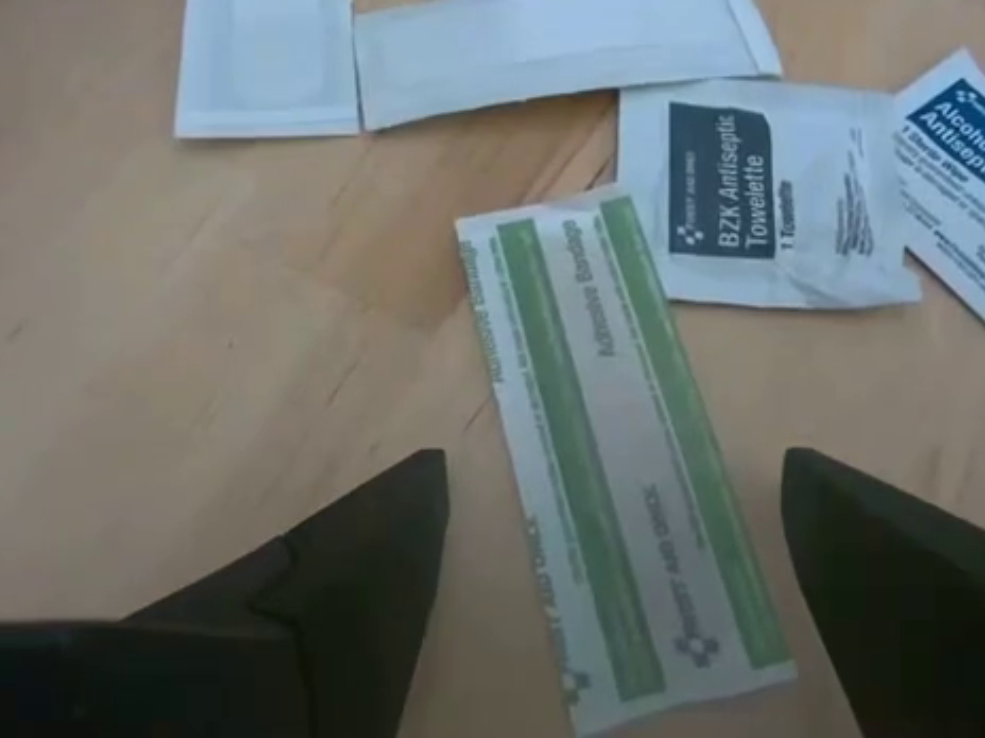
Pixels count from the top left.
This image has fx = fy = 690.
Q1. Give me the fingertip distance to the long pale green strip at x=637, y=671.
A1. Roughly 3 cm.

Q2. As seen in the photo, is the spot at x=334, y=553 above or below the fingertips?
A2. In the photo, the spot at x=334, y=553 is below the fingertips.

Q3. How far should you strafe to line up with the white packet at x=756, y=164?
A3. About 3 cm right.

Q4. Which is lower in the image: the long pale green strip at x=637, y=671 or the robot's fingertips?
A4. The long pale green strip at x=637, y=671 is lower in the image.

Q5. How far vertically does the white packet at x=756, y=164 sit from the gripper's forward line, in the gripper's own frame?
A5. 4 cm up in the tool frame.

